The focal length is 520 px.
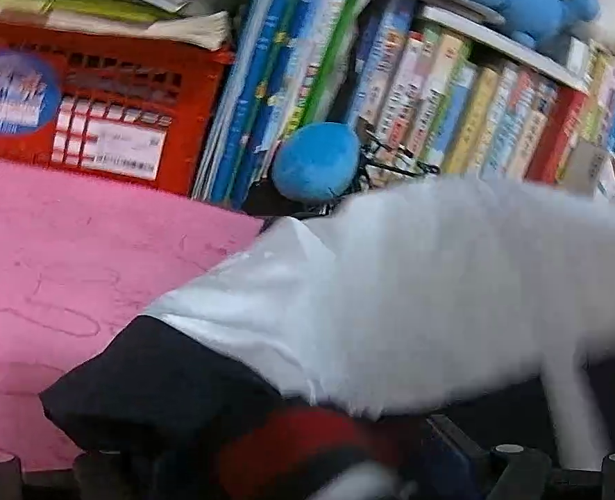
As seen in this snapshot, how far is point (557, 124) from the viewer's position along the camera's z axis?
49.1 centimetres

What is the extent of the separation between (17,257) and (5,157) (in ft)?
0.59

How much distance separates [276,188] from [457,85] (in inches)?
8.46

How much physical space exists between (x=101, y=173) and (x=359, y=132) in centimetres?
23.6

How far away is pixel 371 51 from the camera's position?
450 millimetres

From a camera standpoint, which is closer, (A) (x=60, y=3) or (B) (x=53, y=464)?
(B) (x=53, y=464)

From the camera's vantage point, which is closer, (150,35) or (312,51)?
(150,35)

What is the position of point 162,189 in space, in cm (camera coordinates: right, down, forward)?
(-12.4, -5.3, 43.2)

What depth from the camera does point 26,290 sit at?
246mm

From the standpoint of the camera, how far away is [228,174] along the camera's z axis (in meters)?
0.45

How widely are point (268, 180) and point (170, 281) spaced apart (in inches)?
6.97

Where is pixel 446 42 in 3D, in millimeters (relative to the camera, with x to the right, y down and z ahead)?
(132, -203, 461)

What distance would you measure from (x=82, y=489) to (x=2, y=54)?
41.7 cm

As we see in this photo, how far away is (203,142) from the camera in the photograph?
427 millimetres

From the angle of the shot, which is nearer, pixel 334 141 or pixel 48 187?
pixel 48 187

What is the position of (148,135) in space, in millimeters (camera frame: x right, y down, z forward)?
(-132, -97, 413)

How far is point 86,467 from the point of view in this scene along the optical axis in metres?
0.09

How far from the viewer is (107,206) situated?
370 millimetres

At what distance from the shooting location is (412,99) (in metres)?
0.48

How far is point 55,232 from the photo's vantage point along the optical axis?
31.2 cm

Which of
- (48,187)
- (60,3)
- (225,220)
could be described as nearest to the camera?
(60,3)

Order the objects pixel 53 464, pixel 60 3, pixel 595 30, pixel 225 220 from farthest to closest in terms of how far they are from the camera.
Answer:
pixel 595 30 > pixel 225 220 > pixel 60 3 > pixel 53 464

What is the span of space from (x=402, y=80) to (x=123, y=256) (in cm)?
30.6
